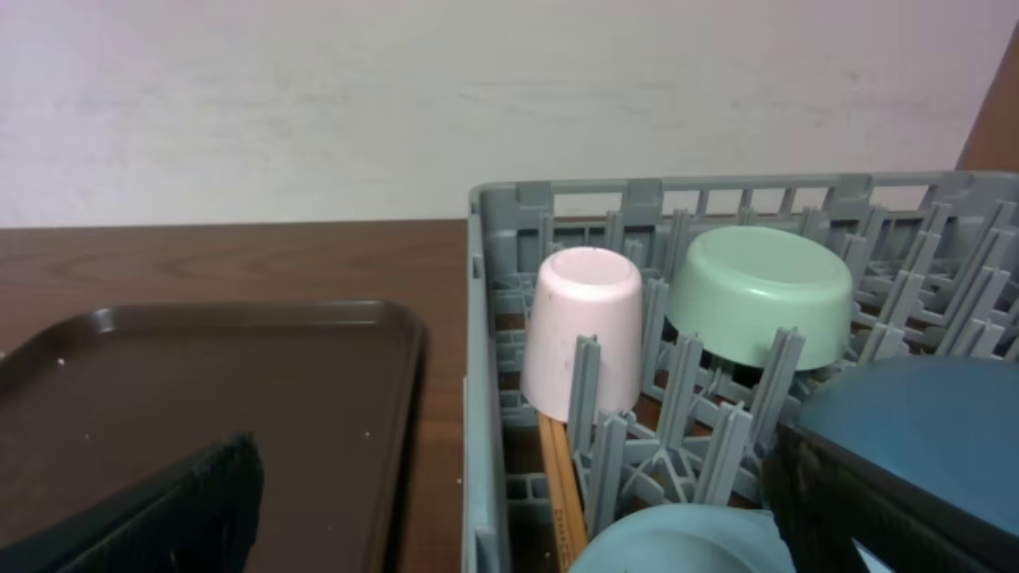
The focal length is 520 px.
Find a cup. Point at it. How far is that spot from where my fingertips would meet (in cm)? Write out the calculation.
Where the fingertips would meet: pixel (503, 474), depth ≈ 9.5 cm
Cup: pixel (585, 304), depth ≈ 26.4 cm
Forward = object depth - fingertip depth = 26.4 - 9.5 = 16.9 cm
Right of the fingertips ≈ 4.1 cm
Down from the fingertips ≈ -2.4 cm
Total distance = √(forward² + right² + down²) = √(16.9² + 4.1² + (-2.4)²) = 17.6 cm
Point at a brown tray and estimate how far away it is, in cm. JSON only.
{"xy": [139, 381], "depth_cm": 36.7}
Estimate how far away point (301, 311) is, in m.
0.428
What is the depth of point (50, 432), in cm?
32.4
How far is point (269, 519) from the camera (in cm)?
27.1
